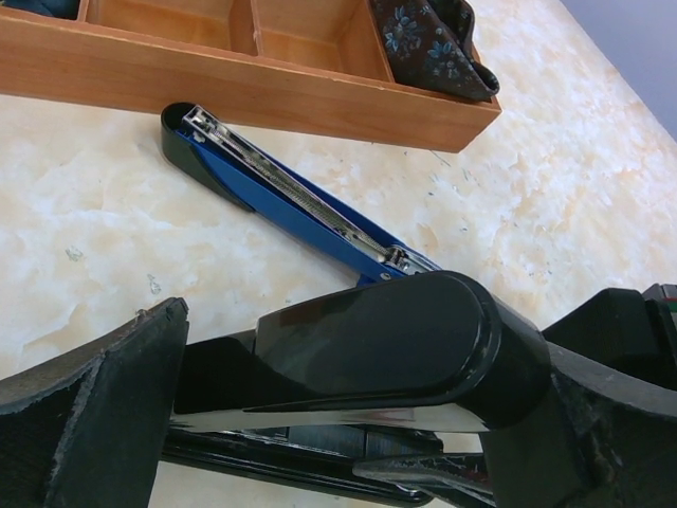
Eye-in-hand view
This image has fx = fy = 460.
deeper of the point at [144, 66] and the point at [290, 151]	The point at [290, 151].
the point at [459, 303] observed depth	8 cm.
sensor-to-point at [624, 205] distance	43 cm.
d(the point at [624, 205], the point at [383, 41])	29 cm.
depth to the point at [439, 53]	27 cm.
